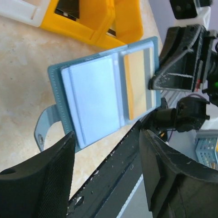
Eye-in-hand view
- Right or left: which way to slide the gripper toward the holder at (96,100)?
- Confirmed: left.
